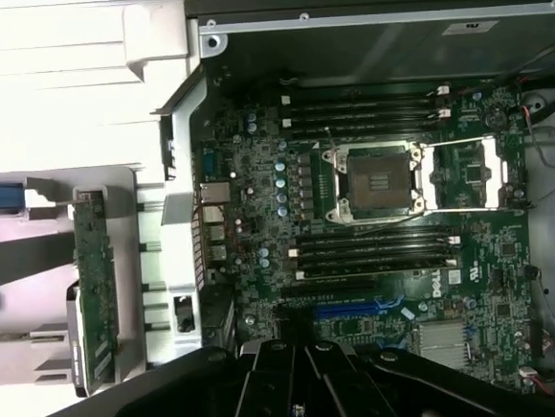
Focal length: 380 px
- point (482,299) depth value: 361 mm
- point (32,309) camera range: 360 mm
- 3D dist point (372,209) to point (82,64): 314 mm
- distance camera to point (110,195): 328 mm
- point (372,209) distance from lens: 354 mm
